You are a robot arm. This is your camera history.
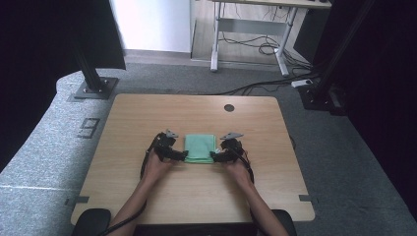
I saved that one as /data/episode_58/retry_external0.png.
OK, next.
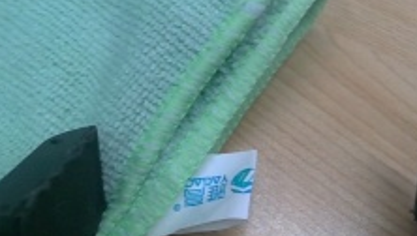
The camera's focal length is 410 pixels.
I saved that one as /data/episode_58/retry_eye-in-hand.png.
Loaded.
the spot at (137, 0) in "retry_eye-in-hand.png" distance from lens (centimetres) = 11
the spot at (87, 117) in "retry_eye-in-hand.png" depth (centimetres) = 9
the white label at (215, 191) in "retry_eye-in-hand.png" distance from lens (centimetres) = 10
